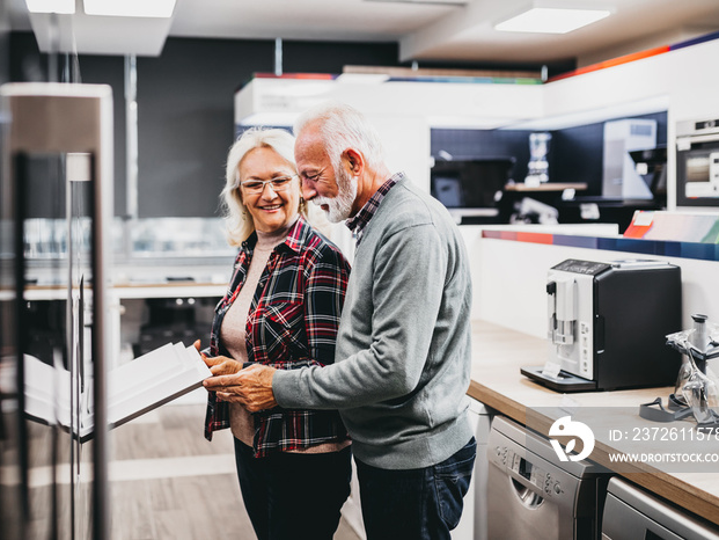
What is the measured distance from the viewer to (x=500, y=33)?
17.4ft

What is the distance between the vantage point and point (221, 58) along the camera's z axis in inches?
239

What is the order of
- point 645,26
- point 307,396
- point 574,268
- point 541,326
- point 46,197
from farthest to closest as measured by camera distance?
point 645,26 > point 541,326 > point 574,268 > point 307,396 > point 46,197

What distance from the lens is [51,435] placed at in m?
0.62

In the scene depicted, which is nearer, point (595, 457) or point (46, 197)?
point (46, 197)

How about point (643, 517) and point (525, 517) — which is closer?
point (643, 517)

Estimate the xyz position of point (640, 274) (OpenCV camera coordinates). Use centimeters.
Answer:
(80, 1, 218)

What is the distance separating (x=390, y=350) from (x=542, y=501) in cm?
83

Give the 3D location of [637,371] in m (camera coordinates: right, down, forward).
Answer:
(0.79, 0.29, 2.18)

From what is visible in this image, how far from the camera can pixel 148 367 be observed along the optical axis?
139cm

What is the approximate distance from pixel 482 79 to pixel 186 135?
7.68ft

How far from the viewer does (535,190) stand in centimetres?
609

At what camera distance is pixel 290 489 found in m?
1.58

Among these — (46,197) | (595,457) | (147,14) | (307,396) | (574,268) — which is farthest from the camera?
(147,14)

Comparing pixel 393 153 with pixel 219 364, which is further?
pixel 393 153

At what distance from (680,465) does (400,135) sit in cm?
414

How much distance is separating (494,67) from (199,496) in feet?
14.9

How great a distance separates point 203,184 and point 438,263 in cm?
494

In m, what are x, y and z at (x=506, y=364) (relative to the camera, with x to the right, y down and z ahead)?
(0.49, 0.32, 2.55)

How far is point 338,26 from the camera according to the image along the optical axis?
18.8 feet

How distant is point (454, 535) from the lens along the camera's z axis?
2351mm

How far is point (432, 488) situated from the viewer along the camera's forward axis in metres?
1.46

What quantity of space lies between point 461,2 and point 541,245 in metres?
2.55
